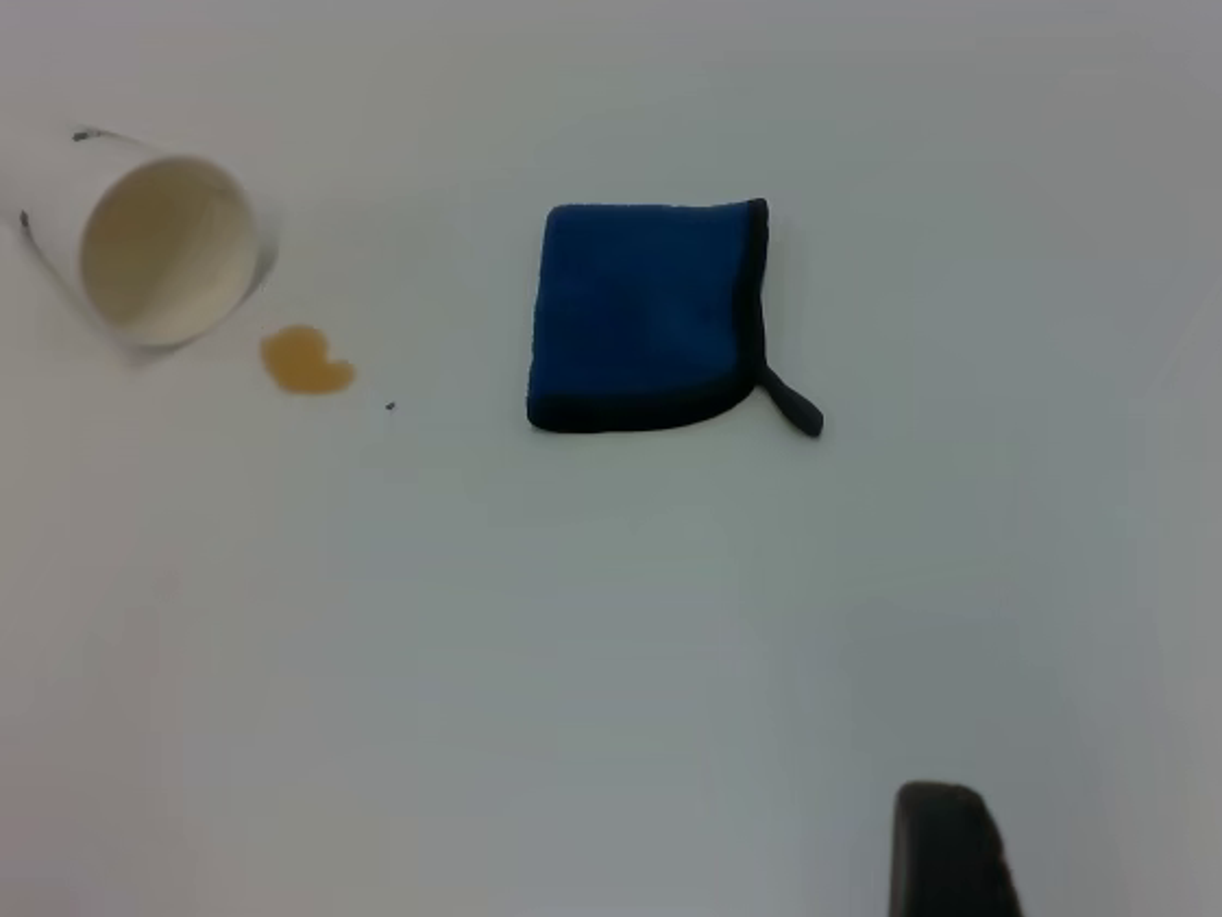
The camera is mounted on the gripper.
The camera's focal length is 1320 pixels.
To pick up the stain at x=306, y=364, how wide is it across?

3.1 cm

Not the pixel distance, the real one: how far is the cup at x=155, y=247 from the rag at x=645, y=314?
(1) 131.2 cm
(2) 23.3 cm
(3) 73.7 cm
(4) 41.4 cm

2

